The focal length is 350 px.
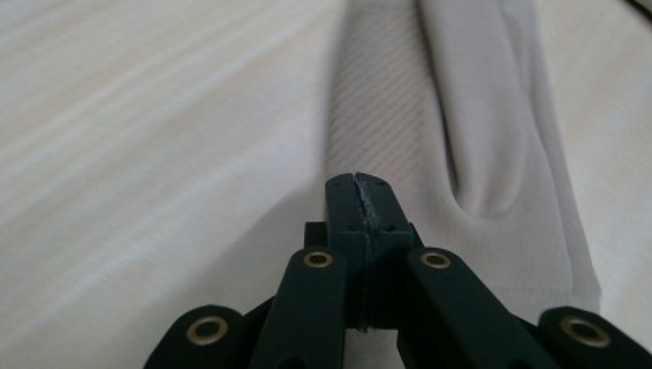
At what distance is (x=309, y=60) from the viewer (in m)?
0.140

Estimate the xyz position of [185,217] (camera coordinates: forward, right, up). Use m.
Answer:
(0.113, -0.046, -0.011)

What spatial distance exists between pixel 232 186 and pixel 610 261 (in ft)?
0.457

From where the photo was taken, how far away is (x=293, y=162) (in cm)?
12.5

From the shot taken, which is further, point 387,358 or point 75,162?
point 75,162

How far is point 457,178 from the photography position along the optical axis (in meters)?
0.115

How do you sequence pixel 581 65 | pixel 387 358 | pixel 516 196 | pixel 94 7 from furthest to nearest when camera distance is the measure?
pixel 581 65 > pixel 94 7 > pixel 516 196 > pixel 387 358

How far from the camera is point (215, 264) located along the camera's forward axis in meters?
0.110

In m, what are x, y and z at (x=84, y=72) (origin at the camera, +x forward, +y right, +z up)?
(0.125, -0.087, 0.041)

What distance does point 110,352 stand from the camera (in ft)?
0.325

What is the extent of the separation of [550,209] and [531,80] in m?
0.061

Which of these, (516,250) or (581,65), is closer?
(516,250)

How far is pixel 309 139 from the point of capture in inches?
5.05

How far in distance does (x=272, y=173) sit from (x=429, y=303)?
0.075 m

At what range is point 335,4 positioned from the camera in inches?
5.94

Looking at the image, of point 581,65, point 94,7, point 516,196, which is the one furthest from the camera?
point 581,65

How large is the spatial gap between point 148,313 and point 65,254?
0.031 m

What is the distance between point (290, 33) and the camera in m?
0.142

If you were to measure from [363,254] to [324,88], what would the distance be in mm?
78

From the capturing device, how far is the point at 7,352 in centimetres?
9.6

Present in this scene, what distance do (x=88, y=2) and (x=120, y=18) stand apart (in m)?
0.014

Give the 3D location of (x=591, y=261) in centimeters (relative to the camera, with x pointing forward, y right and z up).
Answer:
(12.7, 9.6, -2.8)
